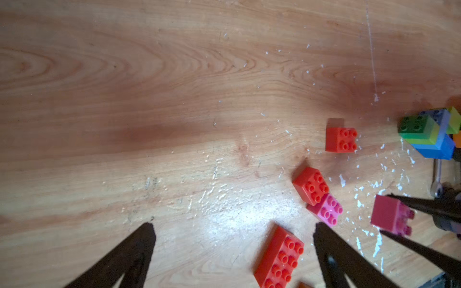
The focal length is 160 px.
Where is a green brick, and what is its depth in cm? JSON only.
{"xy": [416, 126], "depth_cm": 25.7}
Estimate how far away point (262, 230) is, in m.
0.199
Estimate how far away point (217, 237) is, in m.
0.180
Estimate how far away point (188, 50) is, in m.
0.167
